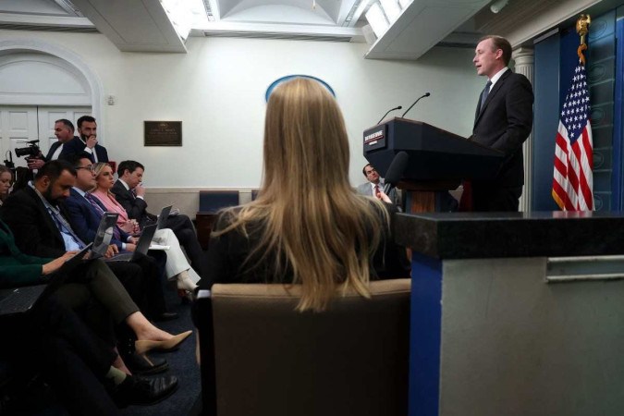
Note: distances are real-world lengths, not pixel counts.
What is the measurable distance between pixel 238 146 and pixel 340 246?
4.61 metres

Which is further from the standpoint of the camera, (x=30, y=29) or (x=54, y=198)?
(x=30, y=29)

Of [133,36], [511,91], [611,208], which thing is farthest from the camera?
[133,36]

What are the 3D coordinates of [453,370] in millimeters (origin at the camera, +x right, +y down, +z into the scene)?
(209, 240, 640)

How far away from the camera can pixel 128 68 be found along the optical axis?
5012 mm

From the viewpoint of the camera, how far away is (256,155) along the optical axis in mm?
5285

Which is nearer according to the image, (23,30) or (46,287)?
(46,287)

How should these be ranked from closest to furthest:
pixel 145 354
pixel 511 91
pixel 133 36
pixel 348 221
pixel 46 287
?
1. pixel 348 221
2. pixel 46 287
3. pixel 511 91
4. pixel 145 354
5. pixel 133 36

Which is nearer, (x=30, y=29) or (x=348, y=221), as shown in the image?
(x=348, y=221)

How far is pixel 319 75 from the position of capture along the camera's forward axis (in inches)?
208

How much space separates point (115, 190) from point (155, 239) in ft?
3.09

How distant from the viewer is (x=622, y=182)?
127 inches

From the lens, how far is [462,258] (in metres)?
0.62

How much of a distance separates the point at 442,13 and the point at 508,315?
391 cm

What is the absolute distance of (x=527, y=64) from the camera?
406cm

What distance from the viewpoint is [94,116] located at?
5.00 metres

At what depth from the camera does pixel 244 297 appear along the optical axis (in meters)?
0.68

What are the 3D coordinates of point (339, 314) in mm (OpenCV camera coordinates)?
(44, 171, 692)

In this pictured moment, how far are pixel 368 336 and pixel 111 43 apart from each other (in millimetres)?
5337

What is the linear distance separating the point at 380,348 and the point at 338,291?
0.41 feet

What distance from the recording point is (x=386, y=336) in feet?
2.37

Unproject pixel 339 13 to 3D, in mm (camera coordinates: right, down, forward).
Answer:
(313, -2195, 4879)

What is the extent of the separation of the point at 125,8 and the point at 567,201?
410 centimetres
